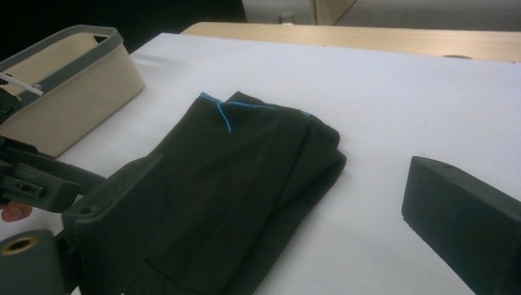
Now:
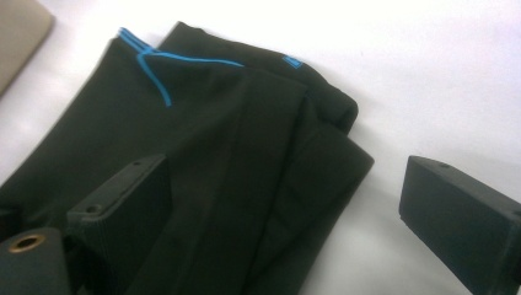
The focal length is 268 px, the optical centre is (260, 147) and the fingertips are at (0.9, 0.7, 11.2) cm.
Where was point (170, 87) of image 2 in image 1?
[232, 121]
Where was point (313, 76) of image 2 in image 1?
[315, 119]
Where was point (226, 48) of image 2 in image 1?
[267, 102]
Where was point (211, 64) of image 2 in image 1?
[260, 106]
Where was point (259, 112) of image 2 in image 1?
[285, 129]
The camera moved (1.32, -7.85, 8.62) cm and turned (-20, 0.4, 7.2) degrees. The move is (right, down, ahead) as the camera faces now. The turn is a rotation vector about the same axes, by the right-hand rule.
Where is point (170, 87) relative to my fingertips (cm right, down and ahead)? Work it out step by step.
In image 1: (232, 121)
Lens distortion: small
Without the rotation = (232, 121) rotated by (20, -0.4, -7.2) degrees = (218, 24)
Shift in y = 24 − 87 = -63 px
Pixels from centre = 24 − 147 = -123 px
Depth = (focal length × move down − pixels from centre × move ahead) / shift = (268 × (-7.85) − (-123) × 8.62) / (-63) = (-2103.8 − (-1060.26)) / (-63) = -1043.54 / (-63) = 16.6 cm
Right of the camera = (x − centre x) × depth / focal length = (170 − 260) × 16.6 / 268 = -5.6 cm
Down from the camera = (y − centre y) × depth / focal length = (87 − 147) × 16.6 / 268 = -3.7 cm
Offset = (right, down, depth) − fingertips = (-5.6, -3.7, 16.6) − (0.9, 0.7, 11.2) = (-6.5, -4.4, 5.4) cm
Between the fingers? no
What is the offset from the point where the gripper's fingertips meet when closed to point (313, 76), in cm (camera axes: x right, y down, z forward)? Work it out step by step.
In image 1: (315, 119)
Lens distortion: small
Without the rotation = (315, 119) rotated by (20, -0.4, -7.2) degrees = (308, 9)
Shift in y = 9 − 76 = -67 px
Pixels from centre = 9 − 147 = -138 px
Depth = (focal length × move down − pixels from centre × move ahead) / shift = (268 × (-7.85) − (-138) × 8.62) / (-67) = (-2103.8 − (-1189.56)) / (-67) = -914.24 / (-67) = 13.6 cm
Right of the camera = (x − centre x) × depth / focal length = (313 − 260) × 13.6 / 268 = 2.7 cm
Down from the camera = (y − centre y) × depth / focal length = (76 − 147) × 13.6 / 268 = -3.6 cm
Offset = (right, down, depth) − fingertips = (2.7, -3.6, 13.6) − (0.9, 0.7, 11.2) = (1.8, -4.3, 2.4) cm
Between the fingers? no
